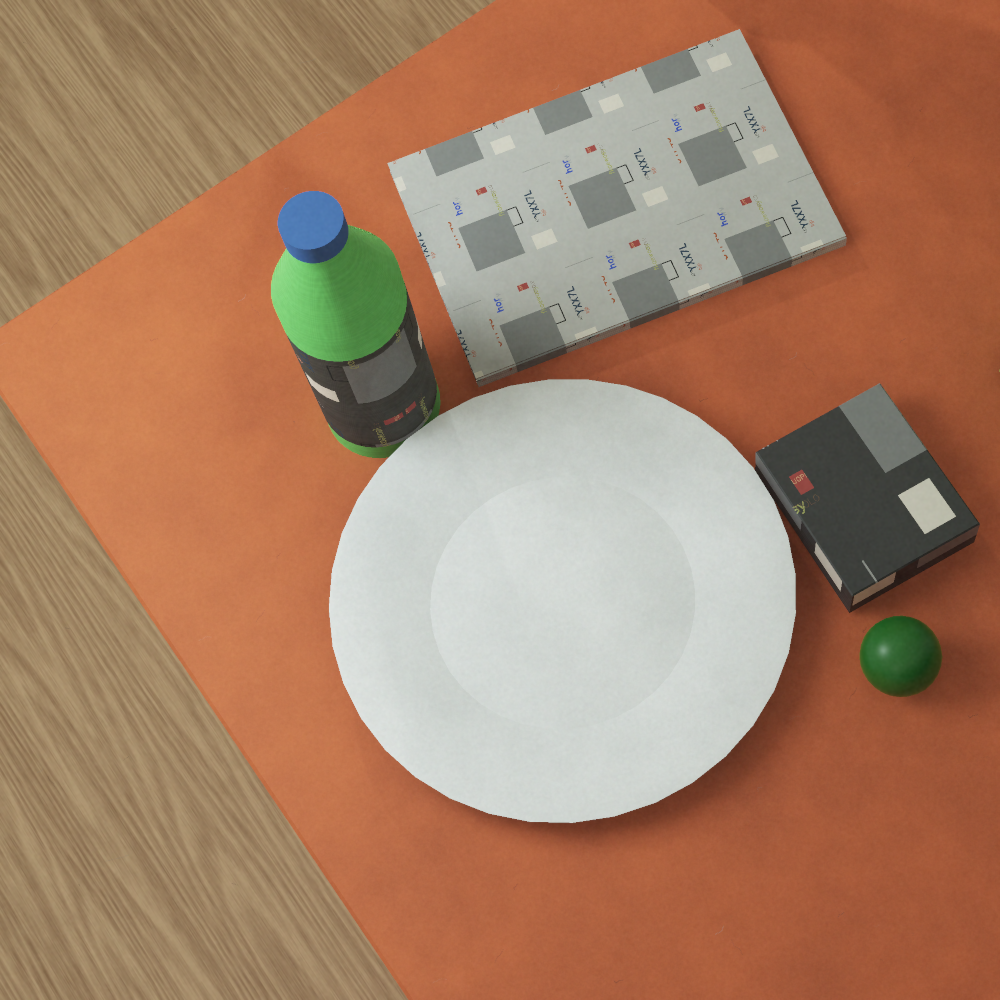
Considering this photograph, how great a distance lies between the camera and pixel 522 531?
1.028 m

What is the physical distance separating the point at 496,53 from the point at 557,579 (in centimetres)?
32.8

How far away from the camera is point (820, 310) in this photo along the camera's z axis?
3.481ft

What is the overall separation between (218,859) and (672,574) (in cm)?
94.6

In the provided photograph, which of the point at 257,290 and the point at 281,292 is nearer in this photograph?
the point at 281,292

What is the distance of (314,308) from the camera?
2.998ft

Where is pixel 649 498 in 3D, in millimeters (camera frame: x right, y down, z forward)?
(78, -1, 1026)

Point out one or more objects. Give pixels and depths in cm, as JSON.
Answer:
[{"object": "book", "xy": [614, 206], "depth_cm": 108.7}, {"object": "plate", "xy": [562, 600], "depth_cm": 101.2}]

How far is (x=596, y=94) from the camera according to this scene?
111.5 cm

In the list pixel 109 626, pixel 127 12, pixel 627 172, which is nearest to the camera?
pixel 627 172

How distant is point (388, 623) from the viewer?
1.010 metres

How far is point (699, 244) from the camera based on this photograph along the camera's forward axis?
1073 millimetres

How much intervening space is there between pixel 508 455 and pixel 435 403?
4.9 centimetres

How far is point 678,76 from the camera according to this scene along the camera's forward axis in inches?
43.85

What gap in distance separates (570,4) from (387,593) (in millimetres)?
377

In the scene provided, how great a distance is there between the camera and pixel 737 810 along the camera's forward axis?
0.966 metres

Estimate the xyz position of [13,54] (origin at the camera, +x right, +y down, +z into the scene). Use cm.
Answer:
(-54.4, -49.8, 220.1)

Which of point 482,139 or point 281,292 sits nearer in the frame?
point 281,292
